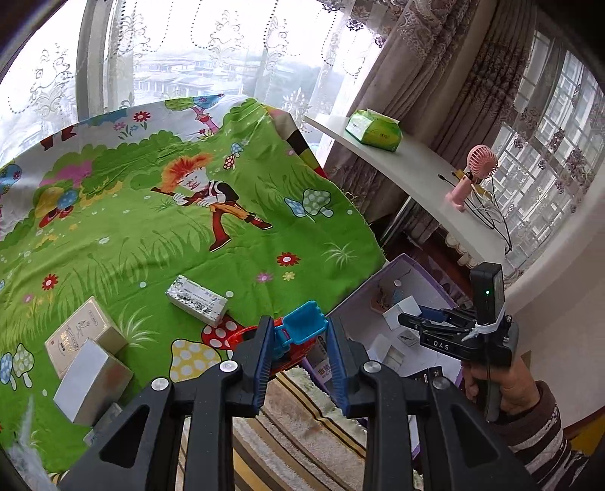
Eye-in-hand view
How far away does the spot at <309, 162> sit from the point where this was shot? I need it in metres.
0.419 metres
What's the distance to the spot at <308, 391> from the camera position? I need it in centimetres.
20.5 centimetres
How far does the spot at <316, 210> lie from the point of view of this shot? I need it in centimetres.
43.1 centimetres
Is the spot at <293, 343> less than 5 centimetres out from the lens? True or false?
false
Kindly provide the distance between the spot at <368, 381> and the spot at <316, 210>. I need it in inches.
15.1 inches
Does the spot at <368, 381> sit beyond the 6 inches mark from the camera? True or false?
false
